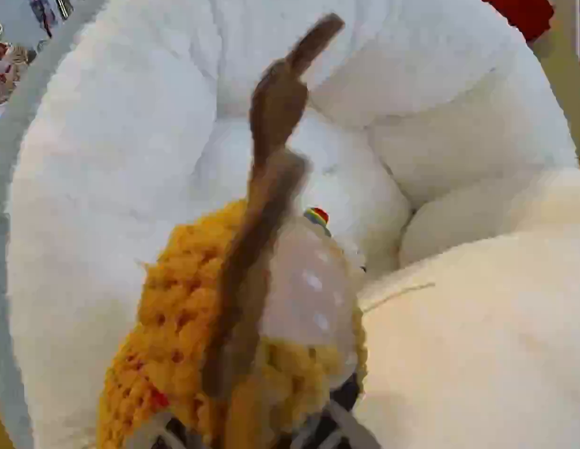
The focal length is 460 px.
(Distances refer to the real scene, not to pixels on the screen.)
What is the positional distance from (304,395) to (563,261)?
242 millimetres

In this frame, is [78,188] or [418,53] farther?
[418,53]

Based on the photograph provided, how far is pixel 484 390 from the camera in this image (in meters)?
0.204

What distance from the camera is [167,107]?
0.798ft

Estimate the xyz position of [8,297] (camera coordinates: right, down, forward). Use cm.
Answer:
(-12.5, 3.1, 18.8)

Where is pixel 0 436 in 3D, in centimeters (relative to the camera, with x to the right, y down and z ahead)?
(-27.7, 20.1, 38.3)

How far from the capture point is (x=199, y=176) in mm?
371

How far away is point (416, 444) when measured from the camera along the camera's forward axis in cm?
18.6

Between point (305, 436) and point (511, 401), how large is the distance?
5.85 inches

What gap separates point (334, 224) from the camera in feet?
1.439

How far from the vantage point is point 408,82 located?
0.394m

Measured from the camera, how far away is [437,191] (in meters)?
0.469

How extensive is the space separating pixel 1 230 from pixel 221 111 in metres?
0.203

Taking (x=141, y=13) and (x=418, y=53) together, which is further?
(x=418, y=53)

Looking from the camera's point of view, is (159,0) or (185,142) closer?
(159,0)

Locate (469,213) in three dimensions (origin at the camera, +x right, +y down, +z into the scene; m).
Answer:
(0.168, -0.011, 0.432)

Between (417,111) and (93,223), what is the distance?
12.87 inches

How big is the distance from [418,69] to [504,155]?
0.117 meters

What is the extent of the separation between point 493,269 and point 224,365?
0.229m

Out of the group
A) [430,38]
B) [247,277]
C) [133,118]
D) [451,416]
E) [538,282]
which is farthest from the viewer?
[430,38]

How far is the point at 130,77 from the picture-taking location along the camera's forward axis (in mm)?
224

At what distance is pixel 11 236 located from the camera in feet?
0.624

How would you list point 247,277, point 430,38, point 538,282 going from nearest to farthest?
point 247,277, point 538,282, point 430,38
